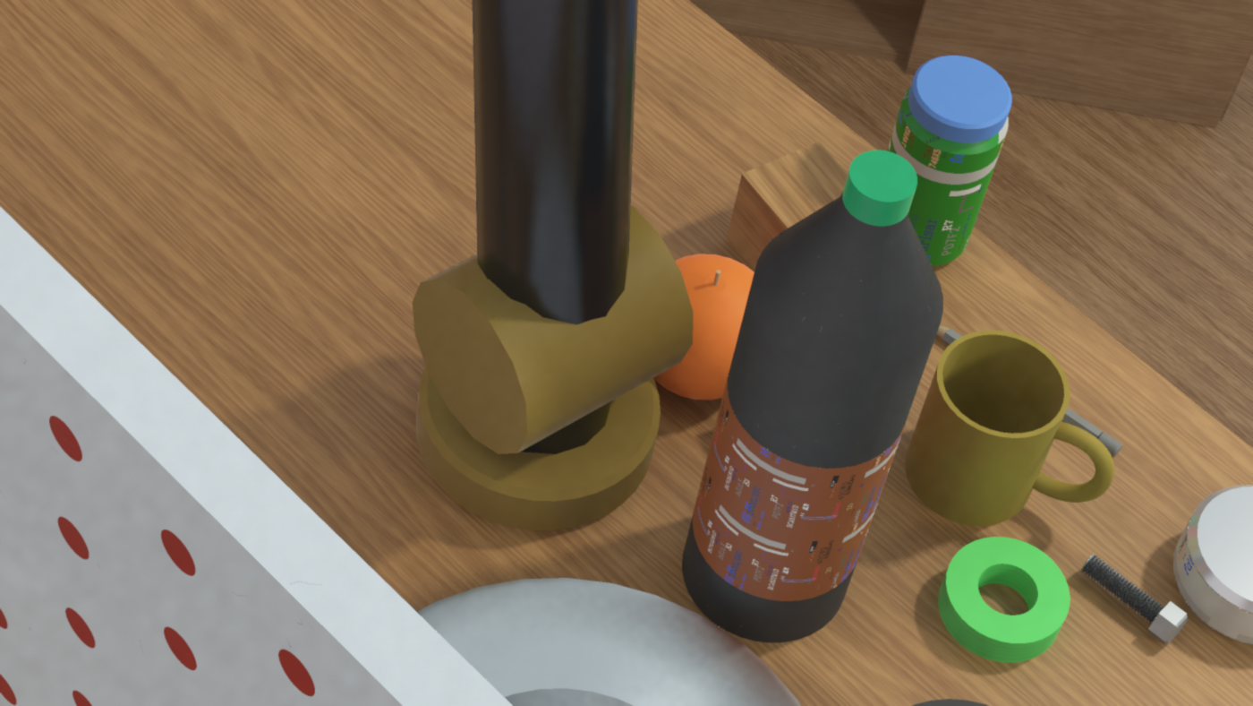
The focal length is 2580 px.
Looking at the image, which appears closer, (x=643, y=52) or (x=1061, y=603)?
(x=1061, y=603)

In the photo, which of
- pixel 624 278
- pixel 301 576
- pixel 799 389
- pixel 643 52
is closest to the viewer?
pixel 301 576

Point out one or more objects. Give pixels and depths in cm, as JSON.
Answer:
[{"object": "bottle", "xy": [814, 408], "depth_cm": 117.6}, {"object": "bolt", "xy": [1137, 600], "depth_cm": 136.0}]

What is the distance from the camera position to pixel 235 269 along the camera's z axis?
4.720 feet

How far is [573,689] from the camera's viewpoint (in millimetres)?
1294

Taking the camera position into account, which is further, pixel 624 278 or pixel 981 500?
pixel 981 500

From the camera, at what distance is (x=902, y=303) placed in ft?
3.752

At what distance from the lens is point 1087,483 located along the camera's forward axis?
1374 mm

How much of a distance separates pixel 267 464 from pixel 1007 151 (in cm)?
138.4

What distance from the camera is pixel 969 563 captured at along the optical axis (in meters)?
1.354

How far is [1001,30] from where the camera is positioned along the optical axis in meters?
2.579

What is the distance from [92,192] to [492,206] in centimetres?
33.2

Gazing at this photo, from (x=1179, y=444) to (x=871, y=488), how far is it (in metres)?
0.279

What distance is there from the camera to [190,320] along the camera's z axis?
1.413 meters

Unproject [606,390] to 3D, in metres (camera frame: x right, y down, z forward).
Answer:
(-0.010, 0.019, 1.295)

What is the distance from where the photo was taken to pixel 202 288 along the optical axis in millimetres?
1428

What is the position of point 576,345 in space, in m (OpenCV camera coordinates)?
(-0.024, -0.004, 1.270)

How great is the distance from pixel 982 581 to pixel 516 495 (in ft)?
0.824
